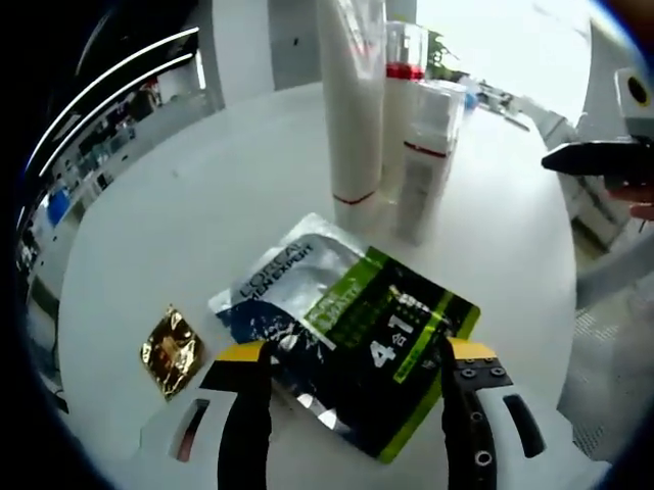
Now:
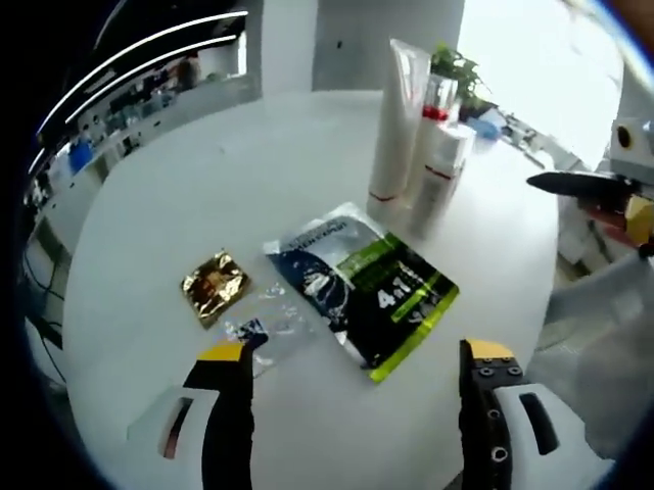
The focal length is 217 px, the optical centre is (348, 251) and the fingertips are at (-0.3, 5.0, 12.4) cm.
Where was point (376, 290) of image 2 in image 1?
[367, 343]
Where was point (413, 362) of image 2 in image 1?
[431, 428]
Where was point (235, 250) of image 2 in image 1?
[186, 306]
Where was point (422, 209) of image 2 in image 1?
[410, 206]
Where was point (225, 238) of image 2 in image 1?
[182, 285]
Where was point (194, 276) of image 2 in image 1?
[150, 343]
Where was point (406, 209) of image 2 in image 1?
[388, 205]
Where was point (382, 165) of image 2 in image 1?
[341, 155]
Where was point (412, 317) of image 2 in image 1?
[422, 368]
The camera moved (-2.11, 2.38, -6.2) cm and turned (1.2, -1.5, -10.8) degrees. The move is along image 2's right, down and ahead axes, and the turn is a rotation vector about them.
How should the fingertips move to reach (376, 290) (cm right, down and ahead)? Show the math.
In image 1: (367, 343)
Lens distortion: small
Without the rotation = (367, 343) rotated by (-1.2, 1.5, 10.8) degrees = (355, 351)
Shift in y = 351 - 290 = 61 px
Pixels from centre = 351 - 251 = 100 px
Depth = (focal length * move down - pixels from centre * move ahead) / shift = (217 * 2.38 - 100 * (-6.2)) / 61 = (516.46 - (-620)) / 61 = 1136.46 / 61 = 18.6 cm
Right of the camera = (x - centre x) * depth / focal length = (376 - 348) * 18.6 / 217 = 2.4 cm
Down from the camera = (y - centre y) * depth / focal length = (290 - 251) * 18.6 / 217 = 3.3 cm
From the fingertips = (right, down, depth) - fingertips = (2.4, 3.3, 18.6) - (-0.3, 5.0, 12.4) = (2.7, -1.7, 6.2) cm
Between the fingers? no
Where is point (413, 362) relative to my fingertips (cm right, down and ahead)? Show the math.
In image 1: (431, 428)
Lens distortion: too large to triangulate
Depth ~ 14.5 cm
Right of the camera ~ 5.0 cm
Down from the camera ~ 8.5 cm
From the fingertips = (right, down, depth) - fingertips = (5.0, 8.5, 14.5) - (-0.3, 5.0, 12.4) = (5.3, 3.5, 2.1) cm
Between the fingers? no
